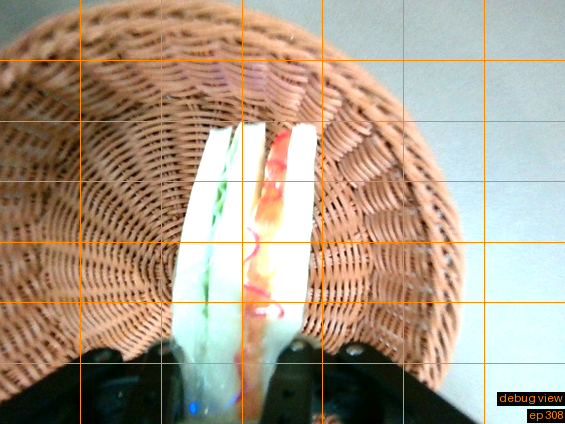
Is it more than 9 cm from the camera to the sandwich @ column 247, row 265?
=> Yes.
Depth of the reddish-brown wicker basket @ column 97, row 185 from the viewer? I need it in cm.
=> The camera is 21.2 cm from the reddish-brown wicker basket @ column 97, row 185.
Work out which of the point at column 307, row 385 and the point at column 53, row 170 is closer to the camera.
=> The point at column 307, row 385 is nearer.
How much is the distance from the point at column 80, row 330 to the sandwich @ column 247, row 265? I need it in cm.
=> Just about 17.5 cm.
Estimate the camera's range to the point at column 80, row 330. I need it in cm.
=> The depth is 23.4 cm.
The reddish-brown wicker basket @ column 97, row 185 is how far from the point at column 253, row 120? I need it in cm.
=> Roughly 10.5 cm.
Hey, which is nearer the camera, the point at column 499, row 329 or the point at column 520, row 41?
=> The point at column 520, row 41 is the nearer one.
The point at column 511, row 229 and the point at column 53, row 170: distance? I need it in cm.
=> Roughly 29.6 cm.
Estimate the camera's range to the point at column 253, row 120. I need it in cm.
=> The point at column 253, row 120 sits about 20.2 cm away.
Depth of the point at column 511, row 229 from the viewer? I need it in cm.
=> Somewhere near 22.5 cm.
